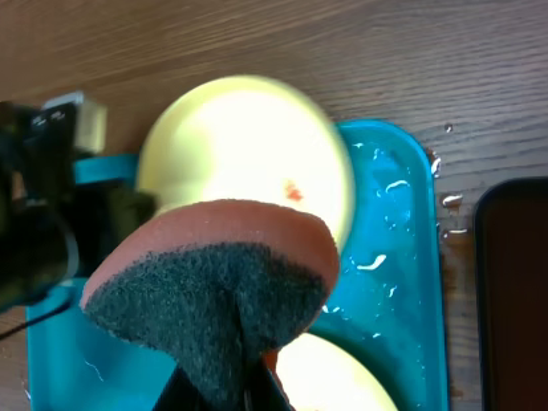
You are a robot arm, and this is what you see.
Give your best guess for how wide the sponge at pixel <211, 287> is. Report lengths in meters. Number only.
0.037
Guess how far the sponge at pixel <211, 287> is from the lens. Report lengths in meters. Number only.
0.080
